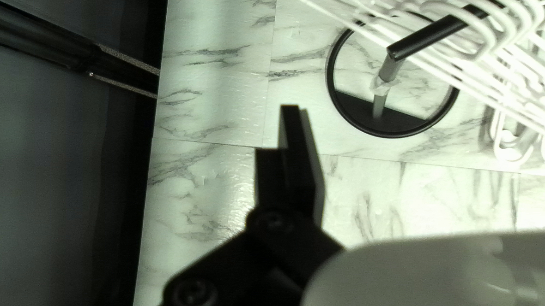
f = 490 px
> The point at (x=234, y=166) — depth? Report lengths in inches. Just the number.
26.4
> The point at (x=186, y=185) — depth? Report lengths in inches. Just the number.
26.8
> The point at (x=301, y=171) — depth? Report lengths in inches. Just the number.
4.7
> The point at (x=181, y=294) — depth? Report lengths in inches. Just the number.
3.8
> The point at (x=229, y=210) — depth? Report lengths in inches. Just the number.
26.3
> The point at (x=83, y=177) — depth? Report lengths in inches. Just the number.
28.9
